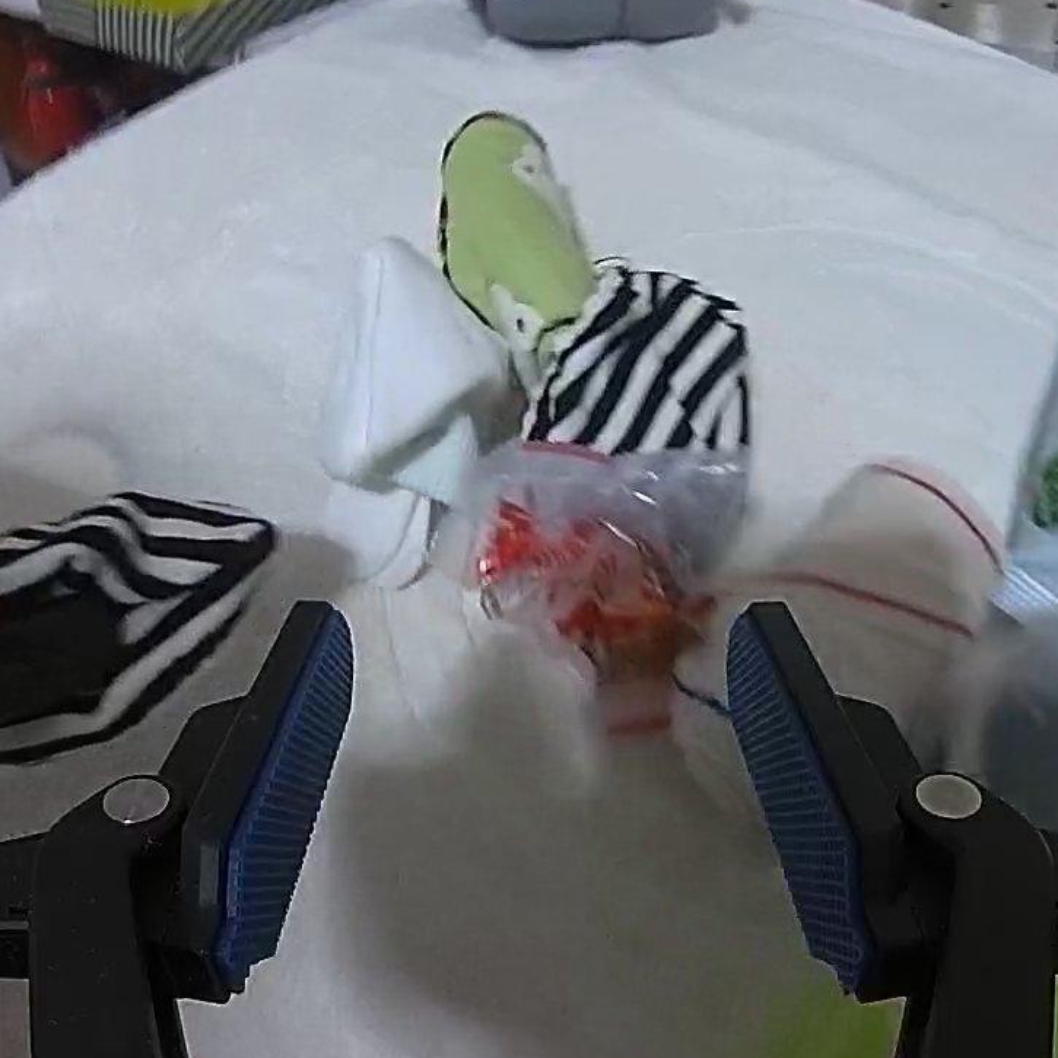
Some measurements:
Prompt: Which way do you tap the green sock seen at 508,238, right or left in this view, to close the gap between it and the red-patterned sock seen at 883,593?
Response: right

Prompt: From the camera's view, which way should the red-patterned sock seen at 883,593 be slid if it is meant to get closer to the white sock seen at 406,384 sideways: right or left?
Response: left

